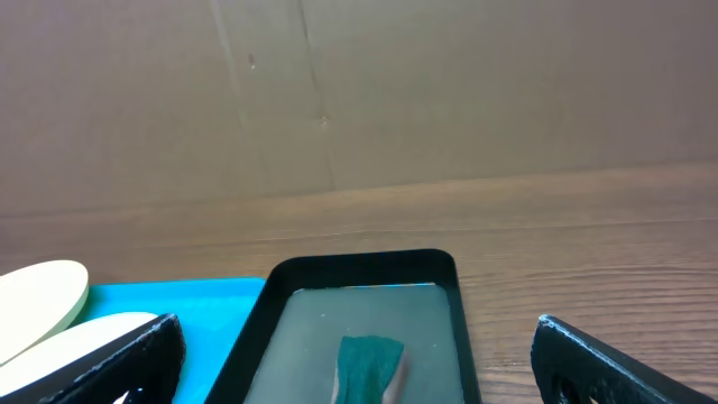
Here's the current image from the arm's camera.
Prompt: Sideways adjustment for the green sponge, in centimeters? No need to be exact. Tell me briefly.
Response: 1 cm to the right or so.

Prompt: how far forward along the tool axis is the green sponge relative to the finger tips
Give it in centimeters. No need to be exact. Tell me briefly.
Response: Roughly 11 cm ahead of the tips.

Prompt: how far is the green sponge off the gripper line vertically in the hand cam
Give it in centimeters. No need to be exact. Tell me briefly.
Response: A correction of 15 cm down.

